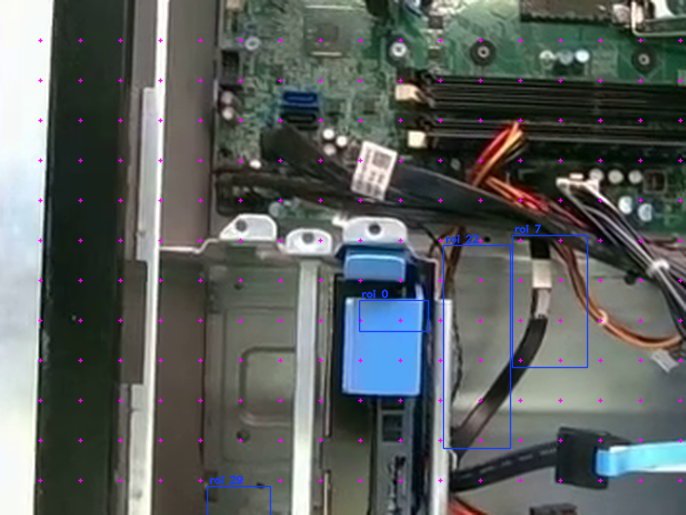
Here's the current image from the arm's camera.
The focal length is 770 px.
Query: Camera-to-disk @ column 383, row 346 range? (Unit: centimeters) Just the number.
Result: 20.9
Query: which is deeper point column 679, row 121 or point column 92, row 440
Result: point column 679, row 121
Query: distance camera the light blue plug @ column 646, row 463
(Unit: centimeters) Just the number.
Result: 18.5
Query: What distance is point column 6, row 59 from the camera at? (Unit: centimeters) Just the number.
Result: 38.3
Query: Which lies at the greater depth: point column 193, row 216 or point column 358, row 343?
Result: point column 193, row 216
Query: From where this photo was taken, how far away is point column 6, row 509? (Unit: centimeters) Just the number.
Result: 37.5
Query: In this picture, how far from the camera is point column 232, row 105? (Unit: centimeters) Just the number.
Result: 34.7
